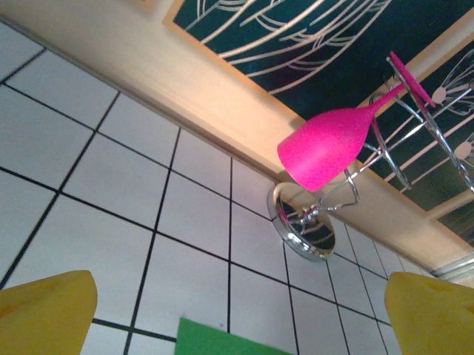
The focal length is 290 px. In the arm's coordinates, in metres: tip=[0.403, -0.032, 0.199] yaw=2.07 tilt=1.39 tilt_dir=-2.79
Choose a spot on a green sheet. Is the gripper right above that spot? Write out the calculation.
Green sheet: at (196, 339)
Where the gripper would land: below the image
Offset right in the image ≈ 0.092 m
Offset up in the image ≈ 0.063 m
Image right, in the arm's axes = (cos(yaw), sin(yaw)) = (cos(2.07), sin(2.07)) = (-0.479, 0.878)
Image up, in the arm's axes = (-sin(yaw), cos(yaw)) = (-0.878, -0.479)
Move = offset right × image right + offset up × image up = 0.092 × (-0.479, 0.878) + 0.063 × (-0.878, -0.479) = (-0.099, 0.051) m
Target = tip + move = (0.403, -0.032) + (-0.099, 0.051) = (0.304, 0.019) m
Distance to move = √((-0.099)² + 0.051²) = 0.111 m
Lined up (within 0.02 m)? 0.111 ≥ 0.02, so no
